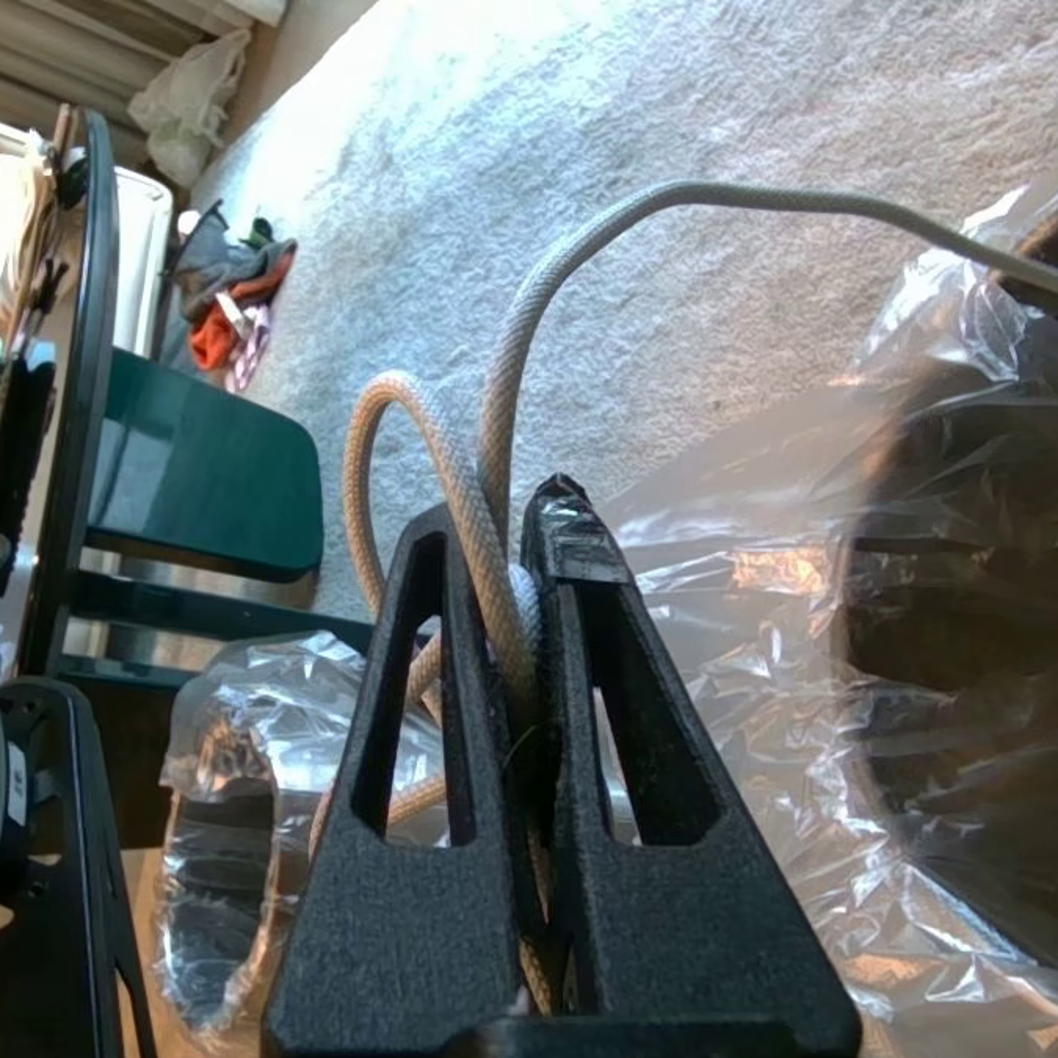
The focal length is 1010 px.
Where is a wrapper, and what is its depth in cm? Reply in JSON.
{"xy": [268, 707], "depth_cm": 60.1}
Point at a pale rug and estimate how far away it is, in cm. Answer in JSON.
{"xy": [485, 115], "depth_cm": 115.4}
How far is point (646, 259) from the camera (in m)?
0.85
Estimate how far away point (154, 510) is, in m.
1.17
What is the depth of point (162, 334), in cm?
184.8
